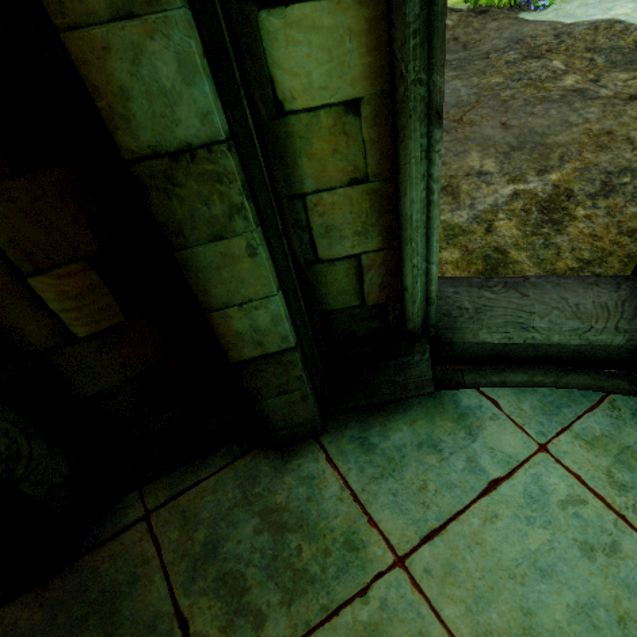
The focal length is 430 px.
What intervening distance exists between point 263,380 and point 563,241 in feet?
10.5

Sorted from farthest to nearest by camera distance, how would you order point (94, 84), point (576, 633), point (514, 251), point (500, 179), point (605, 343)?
1. point (500, 179)
2. point (514, 251)
3. point (605, 343)
4. point (576, 633)
5. point (94, 84)

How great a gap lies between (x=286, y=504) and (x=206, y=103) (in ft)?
7.18

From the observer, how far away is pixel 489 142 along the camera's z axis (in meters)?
5.26

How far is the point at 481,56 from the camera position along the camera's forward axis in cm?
730

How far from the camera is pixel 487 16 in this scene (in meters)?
8.14

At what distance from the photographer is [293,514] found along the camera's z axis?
259cm

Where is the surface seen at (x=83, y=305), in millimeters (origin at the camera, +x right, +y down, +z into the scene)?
(-1149, -58, 2248)

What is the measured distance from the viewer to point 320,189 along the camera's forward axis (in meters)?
2.14

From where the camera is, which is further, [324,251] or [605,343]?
[605,343]

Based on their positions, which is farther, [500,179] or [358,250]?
[500,179]

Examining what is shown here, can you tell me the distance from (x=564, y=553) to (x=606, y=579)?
0.21 m

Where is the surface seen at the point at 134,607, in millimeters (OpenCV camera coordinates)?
(-994, 1588, 2403)

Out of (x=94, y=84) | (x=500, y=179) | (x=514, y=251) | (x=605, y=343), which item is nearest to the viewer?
(x=94, y=84)

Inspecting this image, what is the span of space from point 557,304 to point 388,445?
5.23ft

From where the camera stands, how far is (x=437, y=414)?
2.87 m

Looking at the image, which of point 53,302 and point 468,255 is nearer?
point 53,302

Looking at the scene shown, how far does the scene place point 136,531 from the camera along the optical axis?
8.88 ft

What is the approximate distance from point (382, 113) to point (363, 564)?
89.8 inches

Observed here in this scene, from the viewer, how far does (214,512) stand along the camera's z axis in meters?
2.69

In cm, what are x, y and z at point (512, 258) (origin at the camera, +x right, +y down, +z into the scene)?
(181, -55, 390)

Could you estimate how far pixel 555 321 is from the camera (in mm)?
2904

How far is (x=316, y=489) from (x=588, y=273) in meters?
2.92
